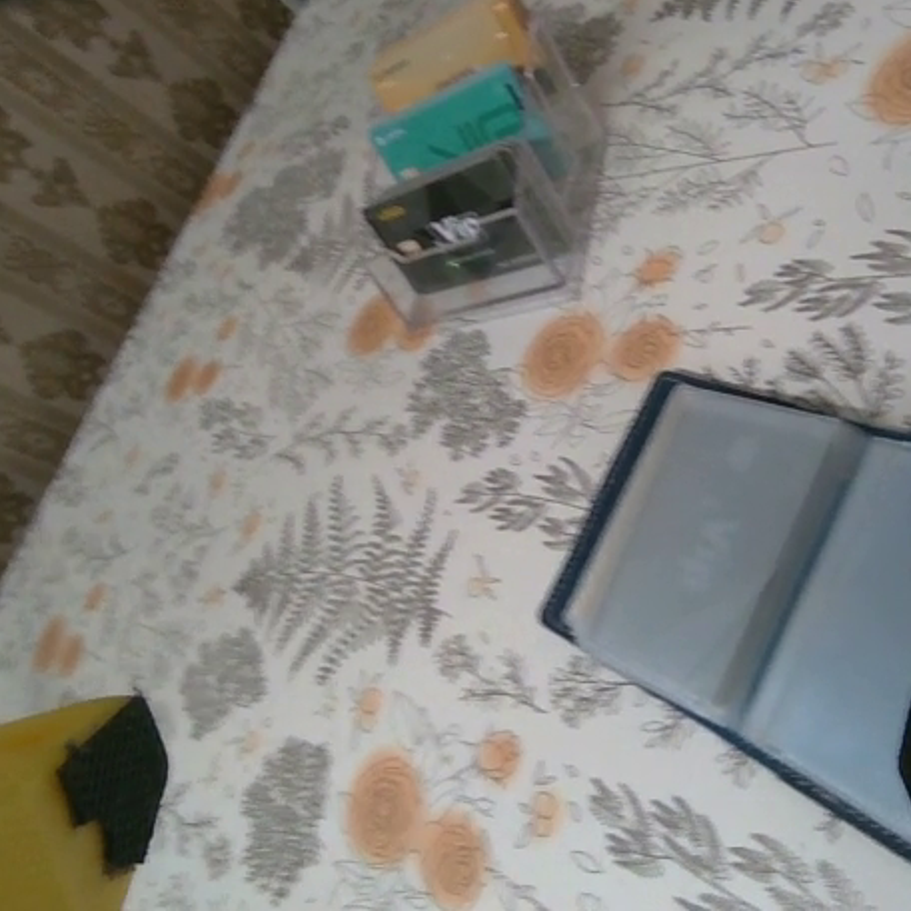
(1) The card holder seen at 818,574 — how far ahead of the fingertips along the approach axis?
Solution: About 4.5 inches.
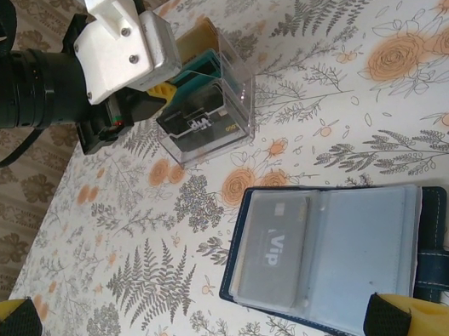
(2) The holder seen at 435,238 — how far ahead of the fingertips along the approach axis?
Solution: About 3.6 inches.
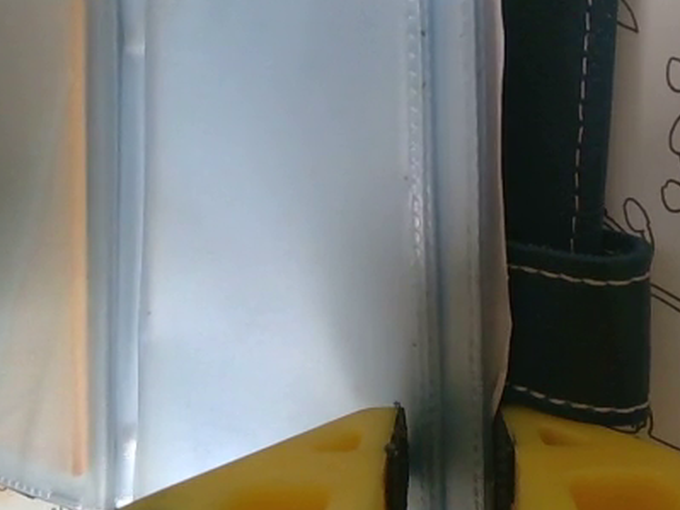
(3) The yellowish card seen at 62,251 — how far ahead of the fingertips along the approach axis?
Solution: About 1.2 inches.
